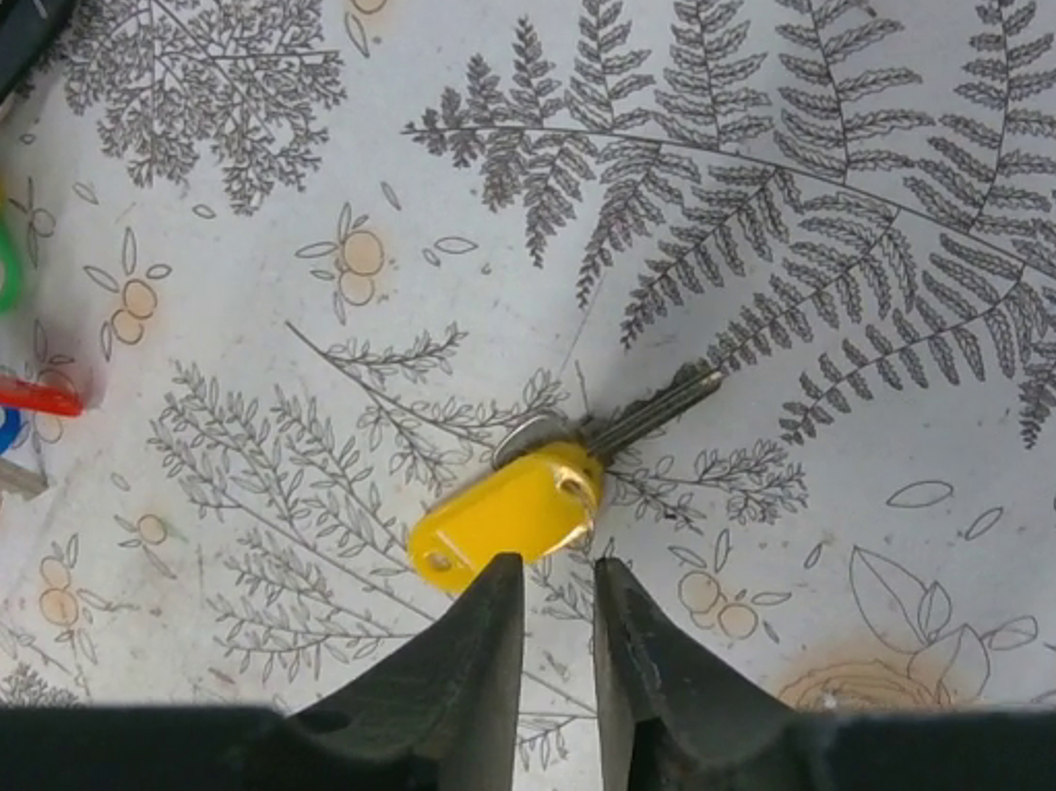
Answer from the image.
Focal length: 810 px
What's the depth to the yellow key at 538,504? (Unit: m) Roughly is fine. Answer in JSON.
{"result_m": 0.17}
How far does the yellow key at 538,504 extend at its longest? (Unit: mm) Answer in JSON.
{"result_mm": 48}
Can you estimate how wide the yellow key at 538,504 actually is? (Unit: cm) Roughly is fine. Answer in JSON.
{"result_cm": 2}
